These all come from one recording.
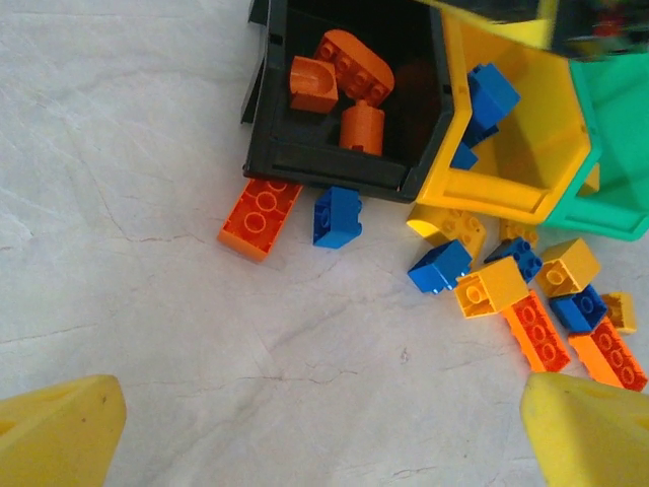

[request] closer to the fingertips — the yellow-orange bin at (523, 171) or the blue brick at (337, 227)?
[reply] The blue brick
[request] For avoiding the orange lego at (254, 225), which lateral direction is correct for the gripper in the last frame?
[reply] Right
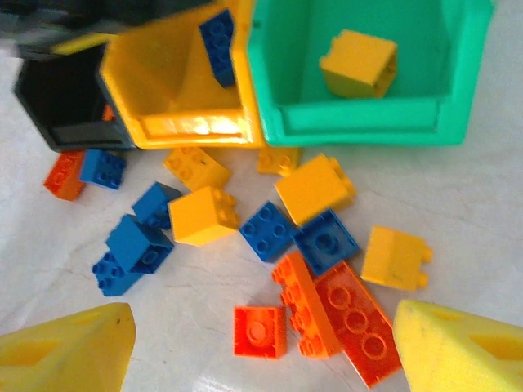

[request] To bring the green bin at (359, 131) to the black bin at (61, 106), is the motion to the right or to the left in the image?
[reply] Left
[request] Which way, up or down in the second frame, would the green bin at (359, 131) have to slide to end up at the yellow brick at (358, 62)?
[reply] Up
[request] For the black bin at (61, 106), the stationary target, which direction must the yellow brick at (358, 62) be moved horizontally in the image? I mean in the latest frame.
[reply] Left
